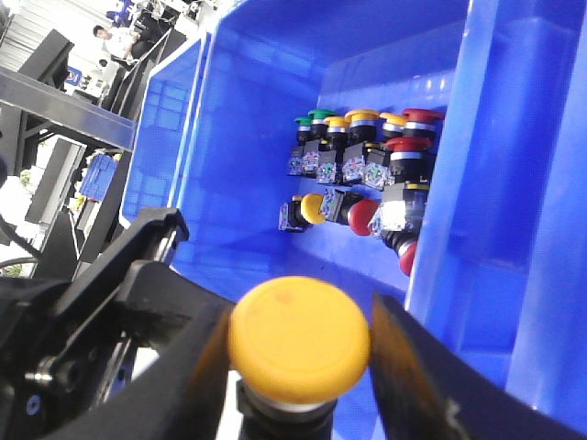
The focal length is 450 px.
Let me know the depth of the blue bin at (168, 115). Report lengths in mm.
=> 901 mm.
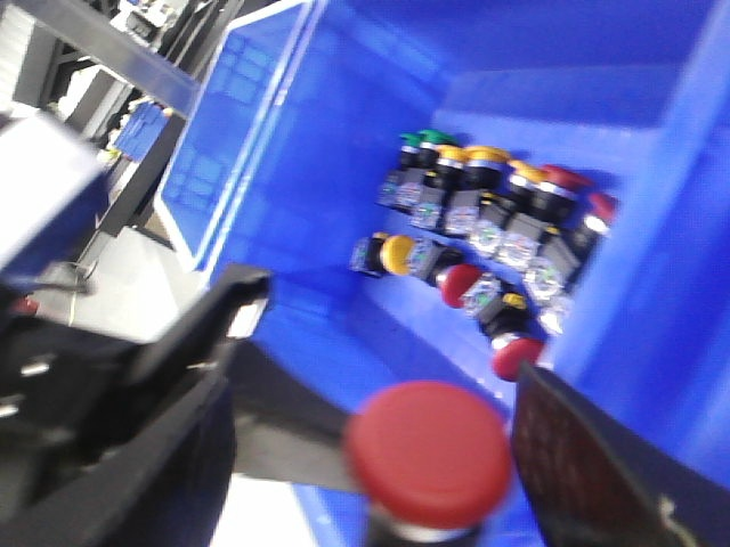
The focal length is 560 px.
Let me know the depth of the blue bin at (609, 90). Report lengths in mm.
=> 391 mm.
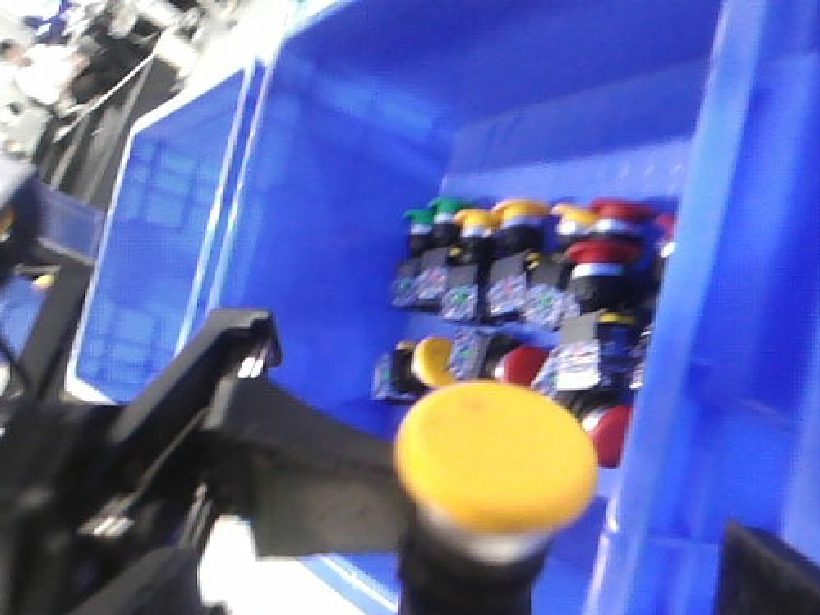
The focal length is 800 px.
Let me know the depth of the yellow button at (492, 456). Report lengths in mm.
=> 141 mm.
